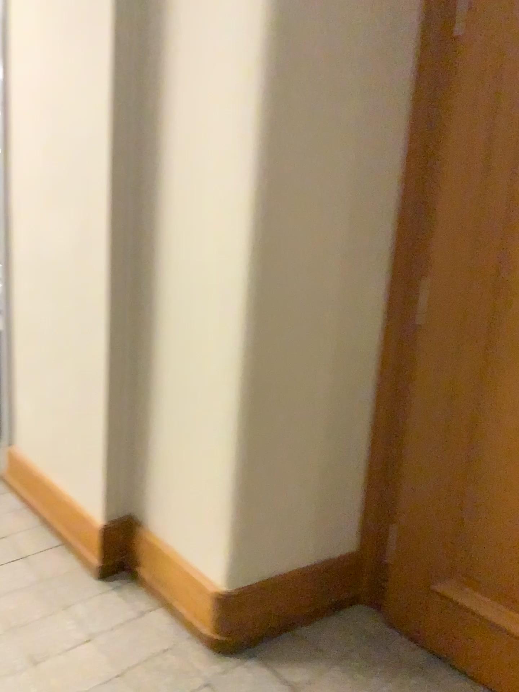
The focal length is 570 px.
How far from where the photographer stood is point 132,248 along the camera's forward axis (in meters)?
2.17

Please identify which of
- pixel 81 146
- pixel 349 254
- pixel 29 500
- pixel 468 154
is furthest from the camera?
pixel 29 500

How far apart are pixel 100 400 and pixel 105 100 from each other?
3.61 ft

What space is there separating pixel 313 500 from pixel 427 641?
2.01 feet

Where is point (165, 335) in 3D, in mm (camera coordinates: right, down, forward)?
(-334, -11, 2045)

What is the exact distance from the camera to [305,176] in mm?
1825

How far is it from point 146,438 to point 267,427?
0.53 meters

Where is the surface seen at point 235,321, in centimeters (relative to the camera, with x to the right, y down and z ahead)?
(-7, -5, 181)

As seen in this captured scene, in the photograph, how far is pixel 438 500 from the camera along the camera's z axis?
1940 millimetres

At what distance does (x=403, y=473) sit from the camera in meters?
2.05

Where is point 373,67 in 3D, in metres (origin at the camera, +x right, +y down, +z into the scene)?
(0.38, -0.89, 1.88)

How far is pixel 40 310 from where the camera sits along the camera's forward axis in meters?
2.53

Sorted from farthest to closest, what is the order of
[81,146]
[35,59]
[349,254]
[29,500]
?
[29,500]
[35,59]
[81,146]
[349,254]

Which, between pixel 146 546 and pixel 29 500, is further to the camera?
pixel 29 500

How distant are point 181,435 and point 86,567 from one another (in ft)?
2.65

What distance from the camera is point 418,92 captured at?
1.91m

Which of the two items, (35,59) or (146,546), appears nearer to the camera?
(146,546)

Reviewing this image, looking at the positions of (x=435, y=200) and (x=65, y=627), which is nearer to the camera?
(x=435, y=200)

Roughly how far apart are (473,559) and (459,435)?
409mm

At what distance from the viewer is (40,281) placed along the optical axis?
250 cm

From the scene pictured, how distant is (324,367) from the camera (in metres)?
2.04

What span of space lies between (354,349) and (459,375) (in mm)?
398

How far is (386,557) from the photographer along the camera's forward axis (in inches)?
85.0
